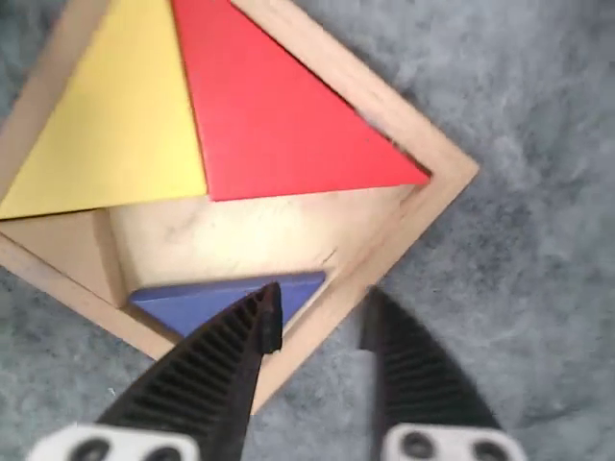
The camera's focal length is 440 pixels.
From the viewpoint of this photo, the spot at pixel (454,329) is 17 cm away.
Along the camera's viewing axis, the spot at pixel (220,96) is 13 cm out.
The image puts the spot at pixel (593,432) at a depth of 19 cm.
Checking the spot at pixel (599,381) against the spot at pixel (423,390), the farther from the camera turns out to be the spot at pixel (599,381).
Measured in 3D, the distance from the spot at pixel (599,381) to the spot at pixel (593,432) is 3 cm.
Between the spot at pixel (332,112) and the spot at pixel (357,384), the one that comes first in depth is the spot at pixel (332,112).
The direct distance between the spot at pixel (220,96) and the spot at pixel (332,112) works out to 3 cm.
